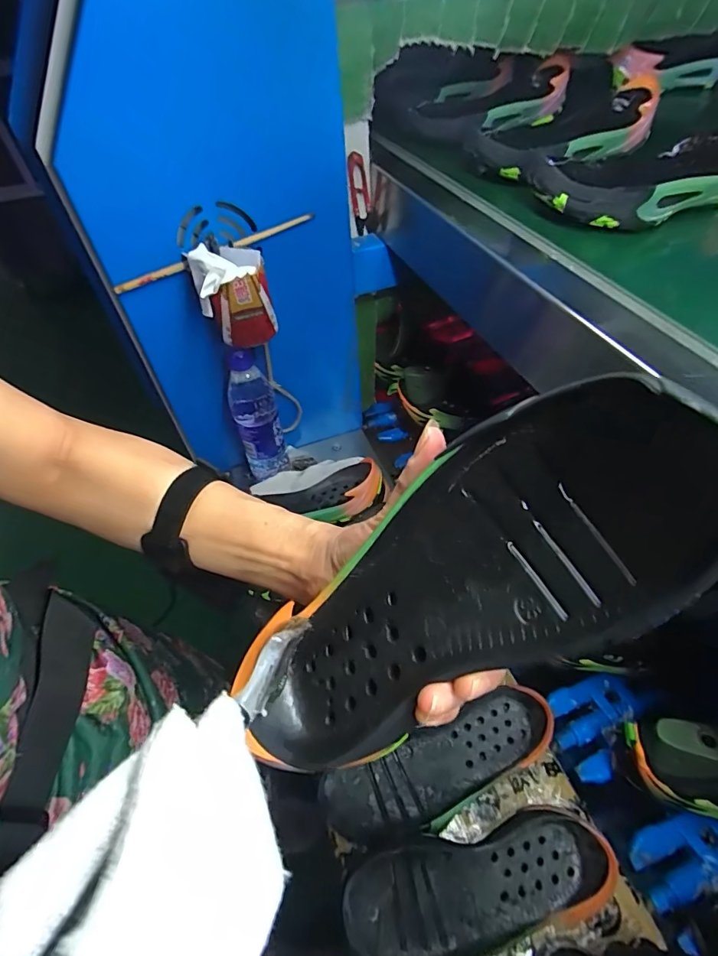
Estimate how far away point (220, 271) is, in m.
0.46
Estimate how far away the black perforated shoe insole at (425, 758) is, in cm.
45.5
